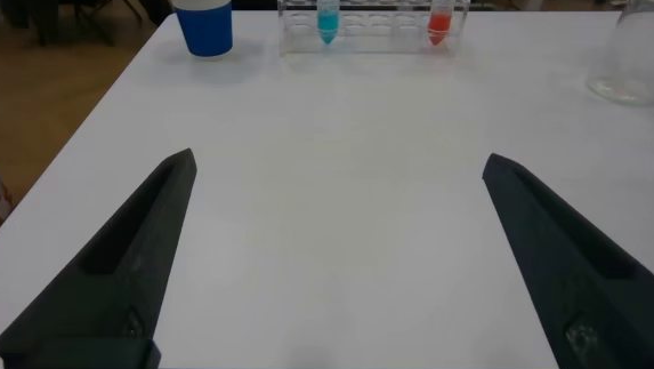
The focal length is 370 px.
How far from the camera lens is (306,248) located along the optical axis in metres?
0.271

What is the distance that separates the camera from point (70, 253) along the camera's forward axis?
26.0 cm

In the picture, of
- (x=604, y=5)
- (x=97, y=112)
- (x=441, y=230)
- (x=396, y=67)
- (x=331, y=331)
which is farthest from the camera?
(x=604, y=5)

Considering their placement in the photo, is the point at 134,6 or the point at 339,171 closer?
the point at 339,171

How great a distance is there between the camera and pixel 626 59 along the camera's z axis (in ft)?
1.305

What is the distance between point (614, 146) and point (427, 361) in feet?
0.992

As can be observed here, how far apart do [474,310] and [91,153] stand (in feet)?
1.147

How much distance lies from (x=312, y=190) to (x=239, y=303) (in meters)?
0.113

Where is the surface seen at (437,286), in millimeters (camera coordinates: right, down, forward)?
(74, 69, 254)

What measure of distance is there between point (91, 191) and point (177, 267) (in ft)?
0.395

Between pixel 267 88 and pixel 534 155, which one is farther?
pixel 267 88

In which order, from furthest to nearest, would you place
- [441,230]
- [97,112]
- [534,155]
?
[97,112], [534,155], [441,230]

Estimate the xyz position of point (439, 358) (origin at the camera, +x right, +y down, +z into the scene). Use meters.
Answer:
(0.066, 0.102, 0.220)

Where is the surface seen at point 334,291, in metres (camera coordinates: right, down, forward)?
(0.005, 0.071, 0.248)

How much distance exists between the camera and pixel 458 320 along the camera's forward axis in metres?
0.238

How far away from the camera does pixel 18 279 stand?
0.242 meters

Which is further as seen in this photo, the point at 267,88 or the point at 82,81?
the point at 82,81

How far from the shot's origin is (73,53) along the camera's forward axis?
204.2cm

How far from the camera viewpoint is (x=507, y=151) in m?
0.360

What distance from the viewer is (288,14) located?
484mm

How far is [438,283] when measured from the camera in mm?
255

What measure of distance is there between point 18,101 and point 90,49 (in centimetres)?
56.1

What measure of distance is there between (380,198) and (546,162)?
16.6 cm
